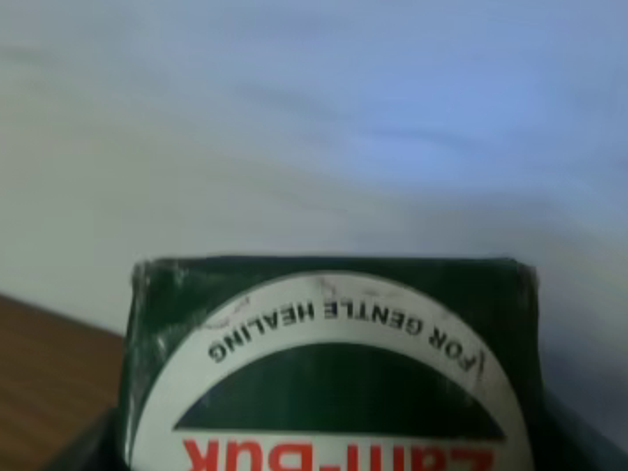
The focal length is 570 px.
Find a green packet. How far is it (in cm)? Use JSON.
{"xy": [332, 413], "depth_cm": 7.4}
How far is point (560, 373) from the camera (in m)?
0.193
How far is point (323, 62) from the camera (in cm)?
15.7
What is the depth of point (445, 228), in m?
0.175
